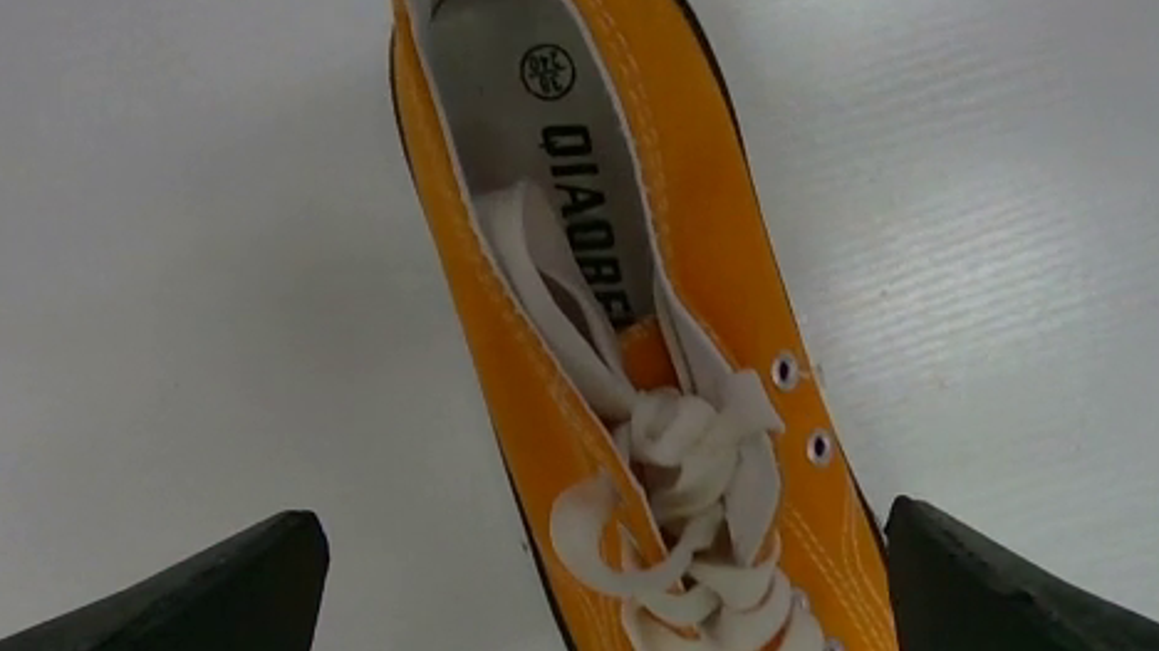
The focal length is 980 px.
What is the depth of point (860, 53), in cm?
21.2
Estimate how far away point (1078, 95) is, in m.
0.21
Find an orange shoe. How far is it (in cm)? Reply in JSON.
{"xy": [657, 545], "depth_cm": 17.8}
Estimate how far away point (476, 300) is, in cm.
18.0
